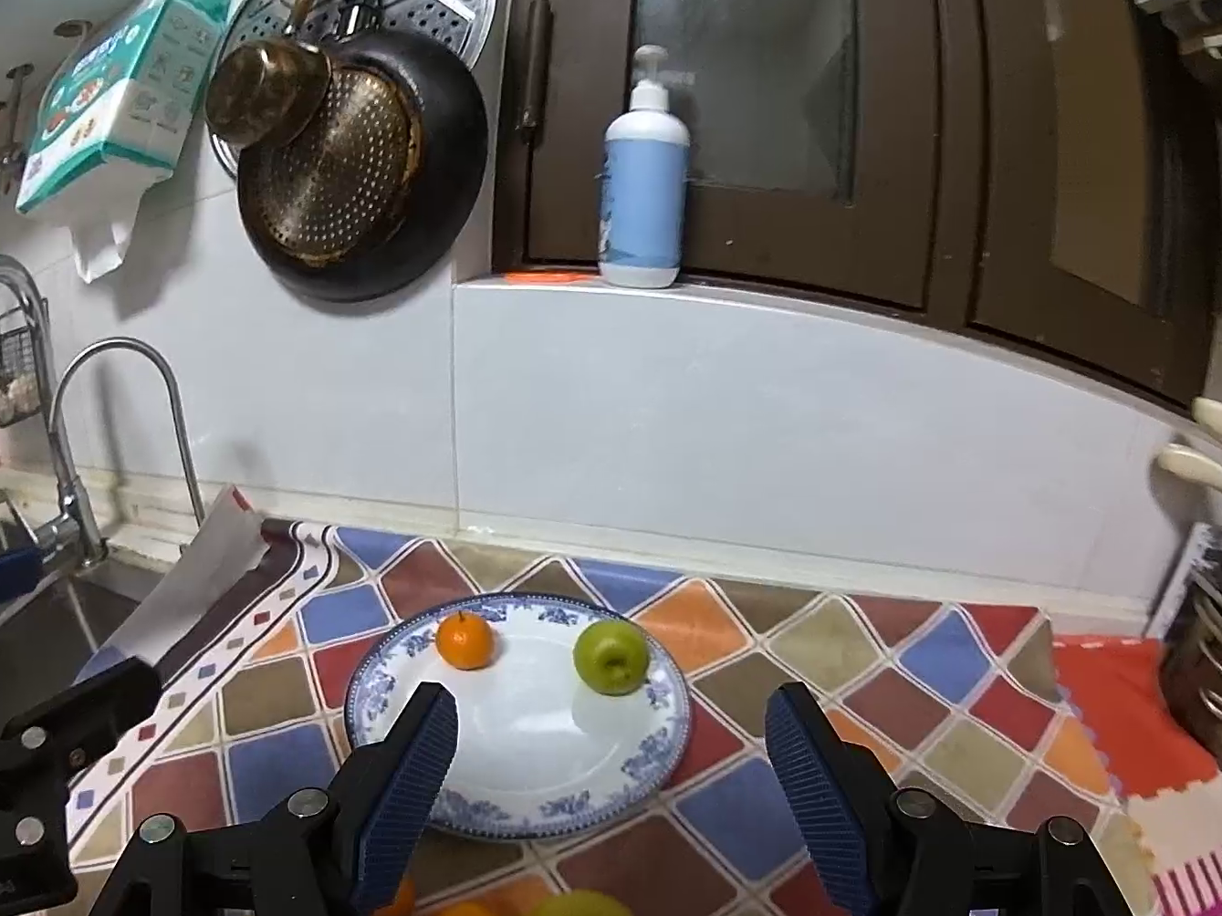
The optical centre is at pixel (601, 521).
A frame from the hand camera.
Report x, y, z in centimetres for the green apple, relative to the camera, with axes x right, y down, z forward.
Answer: [0.0, 7.3, 34.5]
